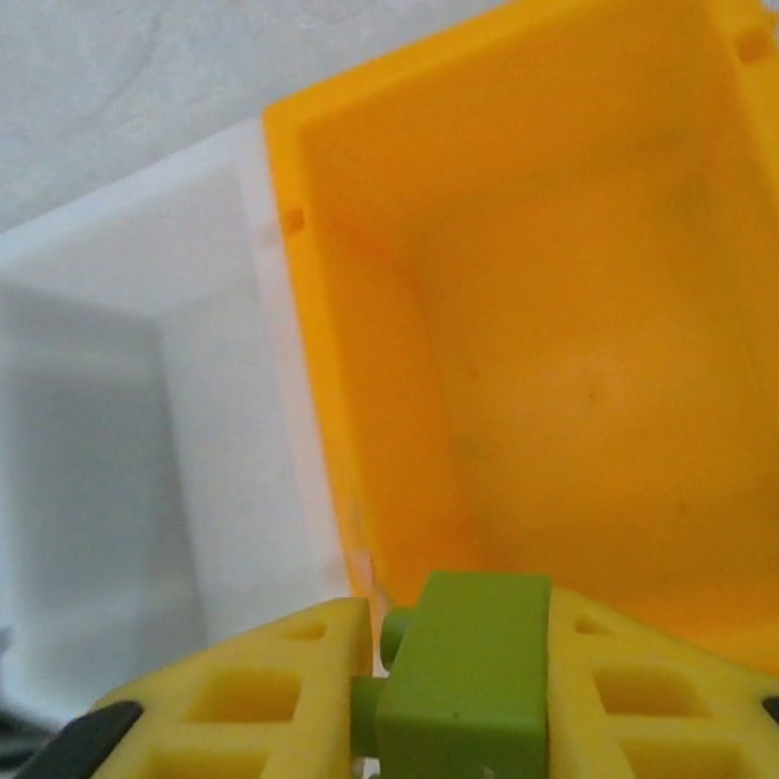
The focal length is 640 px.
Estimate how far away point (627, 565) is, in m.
0.202
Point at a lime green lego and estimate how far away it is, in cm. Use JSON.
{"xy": [456, 713], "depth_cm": 6.8}
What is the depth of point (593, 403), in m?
0.209
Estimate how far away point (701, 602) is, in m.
0.183
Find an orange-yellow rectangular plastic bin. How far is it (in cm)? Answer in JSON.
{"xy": [601, 365], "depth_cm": 20.9}
